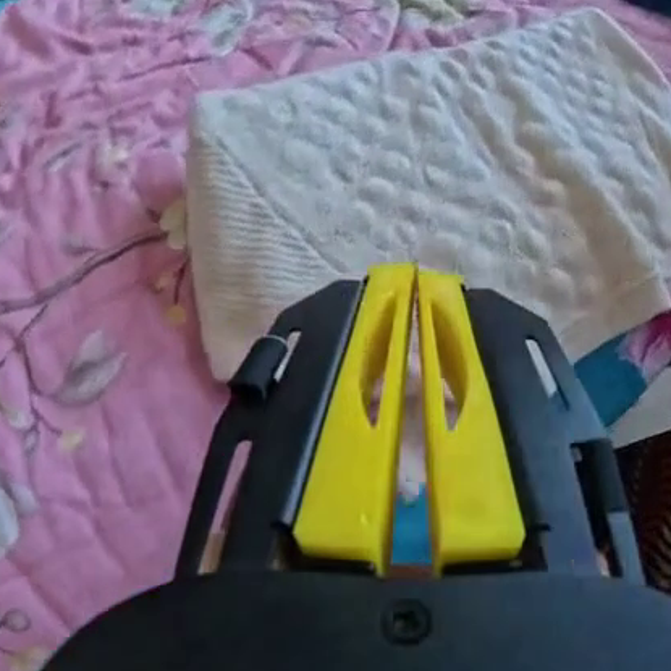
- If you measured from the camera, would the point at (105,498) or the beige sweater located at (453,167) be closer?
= point at (105,498)
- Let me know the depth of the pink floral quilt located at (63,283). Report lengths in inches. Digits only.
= 12.0
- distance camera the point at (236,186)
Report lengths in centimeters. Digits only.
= 28.7
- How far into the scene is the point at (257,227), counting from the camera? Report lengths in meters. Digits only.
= 0.285
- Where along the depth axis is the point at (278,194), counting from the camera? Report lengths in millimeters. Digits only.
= 291
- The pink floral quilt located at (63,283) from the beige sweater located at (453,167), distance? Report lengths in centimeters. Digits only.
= 30.3
